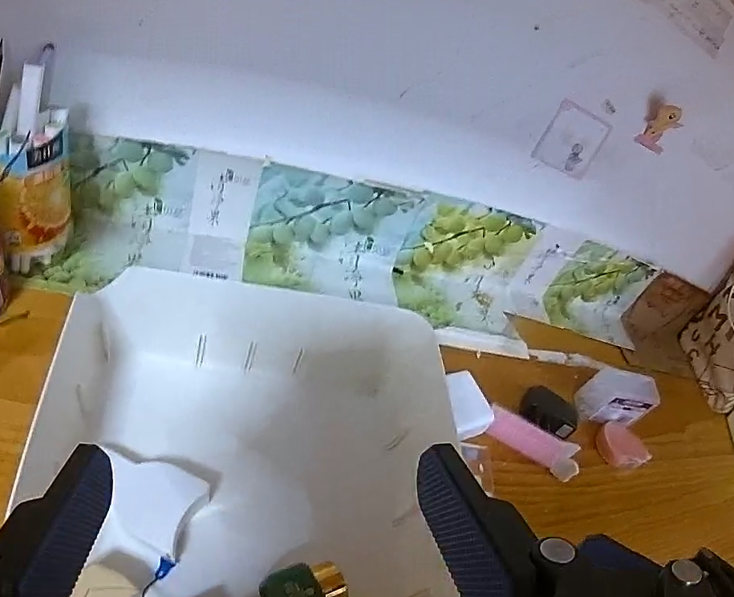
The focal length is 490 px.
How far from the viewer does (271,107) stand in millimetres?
389

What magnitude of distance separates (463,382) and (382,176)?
0.652 feet

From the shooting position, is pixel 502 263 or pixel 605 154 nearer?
pixel 605 154

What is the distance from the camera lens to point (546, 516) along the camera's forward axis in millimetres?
378

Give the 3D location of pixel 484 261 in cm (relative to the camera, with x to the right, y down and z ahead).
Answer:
(13.4, -4.2, 54.5)

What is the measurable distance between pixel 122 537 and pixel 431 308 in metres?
0.361

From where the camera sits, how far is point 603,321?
62.3 cm

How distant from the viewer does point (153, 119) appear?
37.5 cm

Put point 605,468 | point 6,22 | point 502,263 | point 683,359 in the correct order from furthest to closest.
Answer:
point 683,359 → point 502,263 → point 605,468 → point 6,22

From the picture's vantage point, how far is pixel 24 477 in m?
0.181

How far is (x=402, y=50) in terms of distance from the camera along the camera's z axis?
14.60 inches

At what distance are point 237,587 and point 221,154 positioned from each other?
347 millimetres

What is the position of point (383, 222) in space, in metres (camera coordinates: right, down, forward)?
(0.018, -0.075, 0.487)

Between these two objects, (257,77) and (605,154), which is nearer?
(257,77)

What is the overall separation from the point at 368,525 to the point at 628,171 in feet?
1.451

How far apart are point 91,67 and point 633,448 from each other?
629 mm

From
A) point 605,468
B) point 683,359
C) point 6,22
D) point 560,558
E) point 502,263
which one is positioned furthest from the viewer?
point 683,359

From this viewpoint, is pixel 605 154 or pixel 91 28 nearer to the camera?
pixel 91 28

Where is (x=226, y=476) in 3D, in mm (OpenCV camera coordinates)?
(-91, 120, 306)

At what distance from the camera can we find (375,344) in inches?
14.60

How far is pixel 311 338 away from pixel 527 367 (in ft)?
0.854

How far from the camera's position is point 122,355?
335 millimetres

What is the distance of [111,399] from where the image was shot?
0.312 meters
